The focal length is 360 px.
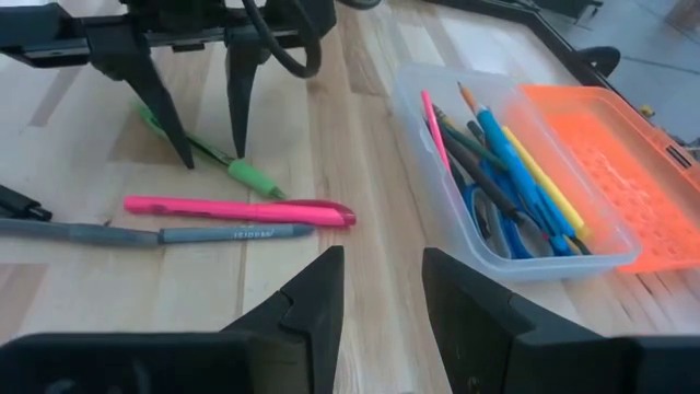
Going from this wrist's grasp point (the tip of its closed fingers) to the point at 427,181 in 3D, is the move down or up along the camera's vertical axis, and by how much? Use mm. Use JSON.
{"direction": "up", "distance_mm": 33}

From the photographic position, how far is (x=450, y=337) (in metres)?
0.085

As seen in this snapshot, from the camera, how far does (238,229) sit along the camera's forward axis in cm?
21.1

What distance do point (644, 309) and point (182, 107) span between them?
14.79 inches

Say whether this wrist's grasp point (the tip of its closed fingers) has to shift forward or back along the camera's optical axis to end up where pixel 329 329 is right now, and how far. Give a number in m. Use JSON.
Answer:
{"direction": "back", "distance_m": 0.033}

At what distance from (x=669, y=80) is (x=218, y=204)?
12.137 feet

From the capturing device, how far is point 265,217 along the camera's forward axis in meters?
0.220

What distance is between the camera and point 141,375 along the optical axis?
0.036 metres

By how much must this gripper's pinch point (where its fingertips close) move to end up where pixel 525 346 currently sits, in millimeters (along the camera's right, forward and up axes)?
(17, -54, -4)

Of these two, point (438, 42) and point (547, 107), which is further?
point (438, 42)

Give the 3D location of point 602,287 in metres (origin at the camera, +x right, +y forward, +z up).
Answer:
(0.186, 0.260, -0.065)

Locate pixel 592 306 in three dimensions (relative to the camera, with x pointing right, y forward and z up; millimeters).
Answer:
(168, 246, -75)

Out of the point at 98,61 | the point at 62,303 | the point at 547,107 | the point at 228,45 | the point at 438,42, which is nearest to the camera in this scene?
the point at 62,303

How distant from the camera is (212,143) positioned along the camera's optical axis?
0.840ft

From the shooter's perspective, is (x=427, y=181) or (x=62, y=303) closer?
(x=62, y=303)

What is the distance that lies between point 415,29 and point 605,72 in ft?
0.980

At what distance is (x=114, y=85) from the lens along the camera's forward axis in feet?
0.886

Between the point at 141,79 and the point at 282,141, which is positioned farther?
the point at 282,141

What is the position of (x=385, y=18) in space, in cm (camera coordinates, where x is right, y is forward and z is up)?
(4.7, 47.8, 24.5)

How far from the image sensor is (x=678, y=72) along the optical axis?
2.689 metres

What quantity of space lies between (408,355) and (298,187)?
12.9 cm

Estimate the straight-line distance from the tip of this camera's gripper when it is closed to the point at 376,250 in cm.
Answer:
12.4

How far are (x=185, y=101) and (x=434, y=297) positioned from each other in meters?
0.260

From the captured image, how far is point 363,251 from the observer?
22.9 centimetres

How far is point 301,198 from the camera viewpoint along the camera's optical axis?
244 millimetres

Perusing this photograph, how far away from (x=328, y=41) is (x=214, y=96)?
16.7 cm

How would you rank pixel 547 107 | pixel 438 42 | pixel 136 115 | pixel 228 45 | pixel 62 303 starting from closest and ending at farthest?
pixel 62 303 → pixel 228 45 → pixel 136 115 → pixel 547 107 → pixel 438 42
